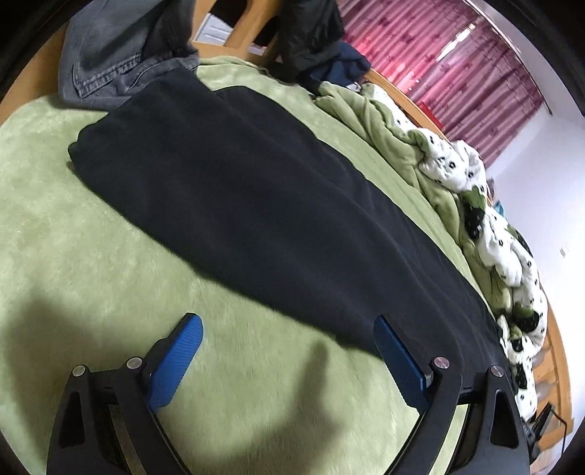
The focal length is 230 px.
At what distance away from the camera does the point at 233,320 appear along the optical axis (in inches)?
4.40

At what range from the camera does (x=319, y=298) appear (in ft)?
0.46

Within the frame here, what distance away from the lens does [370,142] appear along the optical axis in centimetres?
62.4

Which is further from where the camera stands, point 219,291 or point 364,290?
point 364,290

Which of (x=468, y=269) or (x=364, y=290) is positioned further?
(x=468, y=269)

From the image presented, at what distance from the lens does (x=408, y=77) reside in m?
1.42

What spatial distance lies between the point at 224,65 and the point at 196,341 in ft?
1.79

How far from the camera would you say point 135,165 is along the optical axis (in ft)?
0.36

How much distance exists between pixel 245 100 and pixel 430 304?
351 mm

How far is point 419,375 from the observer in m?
0.06

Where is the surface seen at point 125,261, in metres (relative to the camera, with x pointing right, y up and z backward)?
(-0.084, -0.004, -0.093)

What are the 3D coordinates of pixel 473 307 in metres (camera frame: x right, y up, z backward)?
(0.414, -0.121, -0.370)

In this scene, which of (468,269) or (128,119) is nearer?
(128,119)

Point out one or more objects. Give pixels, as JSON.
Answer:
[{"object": "dark jacket", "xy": [306, 37]}]

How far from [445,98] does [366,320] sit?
2.50 m

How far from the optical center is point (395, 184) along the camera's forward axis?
1.676 feet

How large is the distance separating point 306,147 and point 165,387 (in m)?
0.29

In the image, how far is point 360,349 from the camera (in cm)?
14.6
